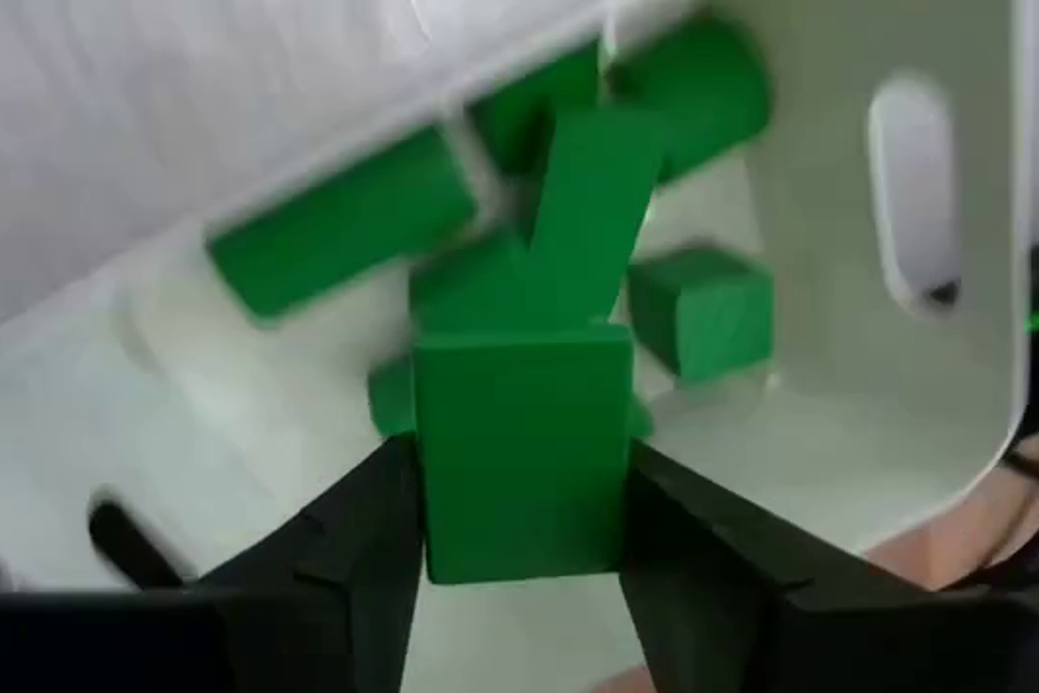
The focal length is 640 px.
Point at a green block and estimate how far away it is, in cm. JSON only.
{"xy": [392, 205], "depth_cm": 15.2}
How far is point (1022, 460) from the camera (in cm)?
26.7
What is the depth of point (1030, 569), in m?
0.303
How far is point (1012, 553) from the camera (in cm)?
30.4
